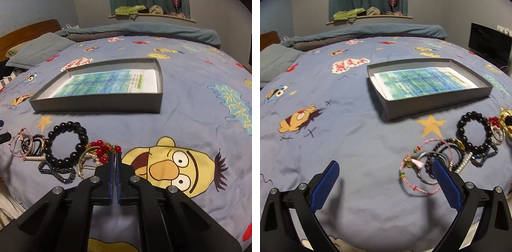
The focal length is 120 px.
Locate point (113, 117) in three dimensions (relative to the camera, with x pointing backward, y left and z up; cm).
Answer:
(-18.2, 1.9, 1.3)

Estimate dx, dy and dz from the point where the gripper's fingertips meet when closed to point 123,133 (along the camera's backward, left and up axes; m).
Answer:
(-0.034, -0.009, 0.028)

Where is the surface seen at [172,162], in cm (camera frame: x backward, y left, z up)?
(-13.0, -5.6, -4.3)

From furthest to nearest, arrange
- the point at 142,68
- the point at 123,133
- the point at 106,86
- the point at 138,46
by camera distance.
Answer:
the point at 138,46 > the point at 142,68 > the point at 106,86 > the point at 123,133

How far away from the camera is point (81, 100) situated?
0.182m

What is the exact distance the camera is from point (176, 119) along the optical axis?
0.161 m

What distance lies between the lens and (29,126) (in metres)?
0.208

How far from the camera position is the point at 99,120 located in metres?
0.184

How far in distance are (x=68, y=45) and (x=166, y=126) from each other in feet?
4.205

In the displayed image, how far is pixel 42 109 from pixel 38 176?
0.155 meters

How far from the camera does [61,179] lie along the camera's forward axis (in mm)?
138

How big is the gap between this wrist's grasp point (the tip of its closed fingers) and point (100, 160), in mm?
24

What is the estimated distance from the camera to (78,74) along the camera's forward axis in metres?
0.345

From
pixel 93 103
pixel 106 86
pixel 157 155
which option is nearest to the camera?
pixel 157 155

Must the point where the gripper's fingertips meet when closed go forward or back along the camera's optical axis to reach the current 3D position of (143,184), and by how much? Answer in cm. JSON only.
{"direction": "back", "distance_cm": 5.4}

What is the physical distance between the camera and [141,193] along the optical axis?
6.6cm

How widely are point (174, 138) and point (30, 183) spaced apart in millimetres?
229

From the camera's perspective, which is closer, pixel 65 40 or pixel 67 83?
pixel 67 83

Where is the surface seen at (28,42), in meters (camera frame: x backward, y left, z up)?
(-0.659, 0.937, 0.863)

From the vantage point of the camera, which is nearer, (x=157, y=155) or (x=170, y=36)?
(x=157, y=155)

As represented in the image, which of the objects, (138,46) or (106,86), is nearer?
(106,86)

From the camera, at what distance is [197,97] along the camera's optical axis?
0.203 meters

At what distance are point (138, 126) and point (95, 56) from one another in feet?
1.639

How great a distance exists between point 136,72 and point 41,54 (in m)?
0.913

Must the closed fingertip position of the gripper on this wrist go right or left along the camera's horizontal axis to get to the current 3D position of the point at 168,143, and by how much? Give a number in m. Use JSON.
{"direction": "right", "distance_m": 0.067}

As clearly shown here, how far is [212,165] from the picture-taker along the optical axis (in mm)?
117

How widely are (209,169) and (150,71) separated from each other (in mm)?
266
